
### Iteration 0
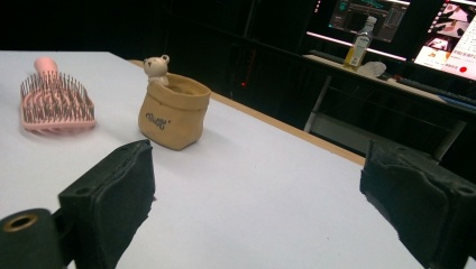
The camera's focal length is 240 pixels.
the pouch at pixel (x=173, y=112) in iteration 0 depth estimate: 28.6 centimetres.
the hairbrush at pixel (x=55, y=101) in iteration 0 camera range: 28.2 centimetres.

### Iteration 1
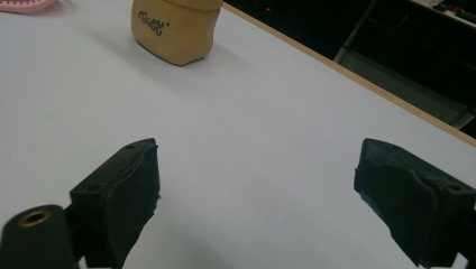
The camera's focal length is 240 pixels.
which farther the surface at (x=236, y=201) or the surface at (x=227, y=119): The surface at (x=227, y=119).

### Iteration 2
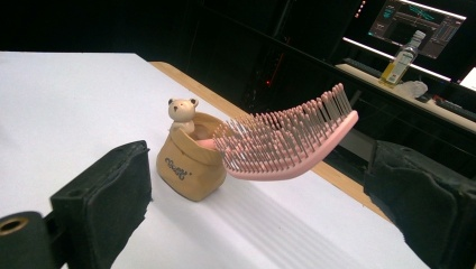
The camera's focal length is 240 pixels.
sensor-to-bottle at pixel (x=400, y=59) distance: 106.0 centimetres.
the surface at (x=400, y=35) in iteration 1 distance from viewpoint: 139.2 centimetres.
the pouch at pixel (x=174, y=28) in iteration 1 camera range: 22.0 centimetres.
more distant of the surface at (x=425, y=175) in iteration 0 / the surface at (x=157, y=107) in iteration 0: The surface at (x=157, y=107) in iteration 0.
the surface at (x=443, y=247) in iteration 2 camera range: 6.0 centimetres.
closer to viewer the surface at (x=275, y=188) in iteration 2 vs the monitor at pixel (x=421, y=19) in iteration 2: The surface at (x=275, y=188) in iteration 2.
